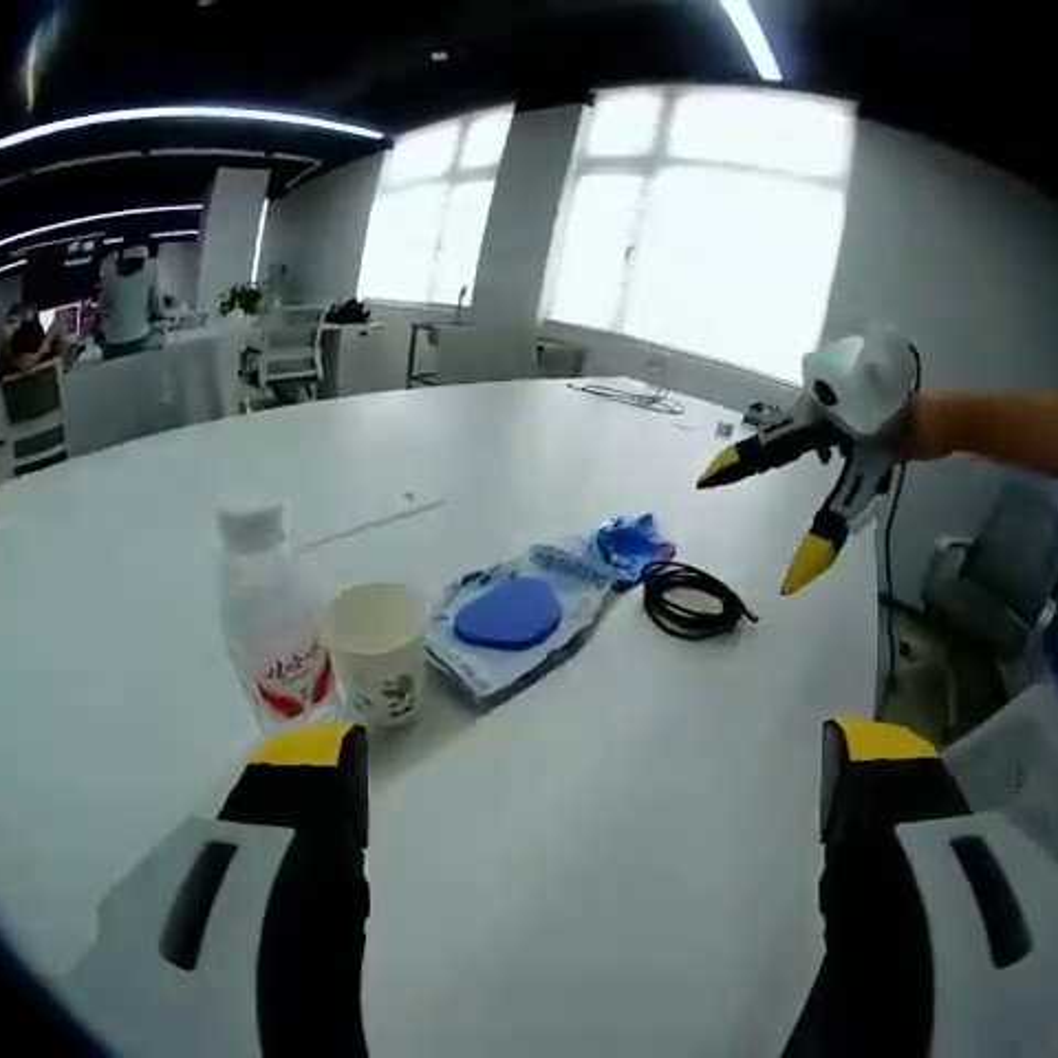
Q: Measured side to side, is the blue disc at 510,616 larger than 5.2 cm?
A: yes
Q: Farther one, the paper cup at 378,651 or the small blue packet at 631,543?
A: small blue packet
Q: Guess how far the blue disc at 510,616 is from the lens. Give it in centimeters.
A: 39.7
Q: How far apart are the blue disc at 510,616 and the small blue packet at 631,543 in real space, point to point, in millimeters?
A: 211
